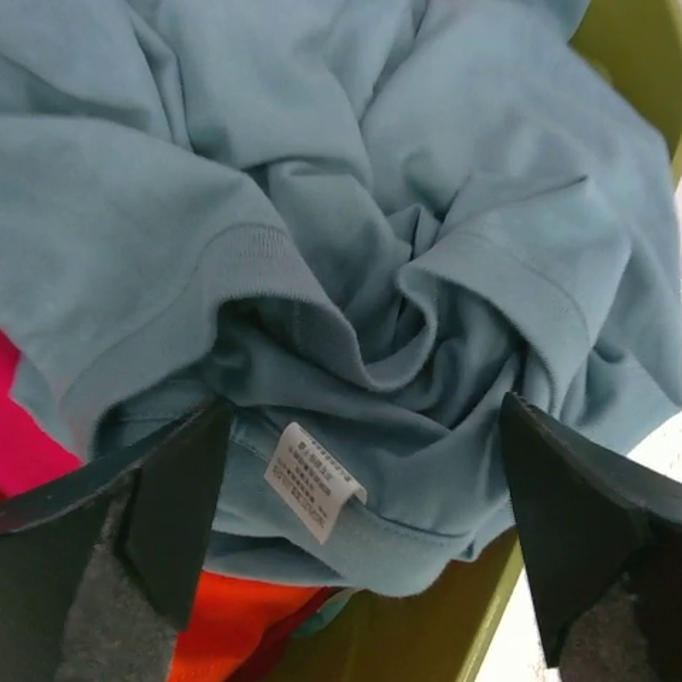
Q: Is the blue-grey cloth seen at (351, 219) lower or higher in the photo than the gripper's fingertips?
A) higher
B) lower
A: A
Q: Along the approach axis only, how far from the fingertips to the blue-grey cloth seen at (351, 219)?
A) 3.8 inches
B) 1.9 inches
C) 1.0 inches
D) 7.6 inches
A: B
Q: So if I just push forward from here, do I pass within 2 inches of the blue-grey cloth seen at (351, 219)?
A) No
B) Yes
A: B
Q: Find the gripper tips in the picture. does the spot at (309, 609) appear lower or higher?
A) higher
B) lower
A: B
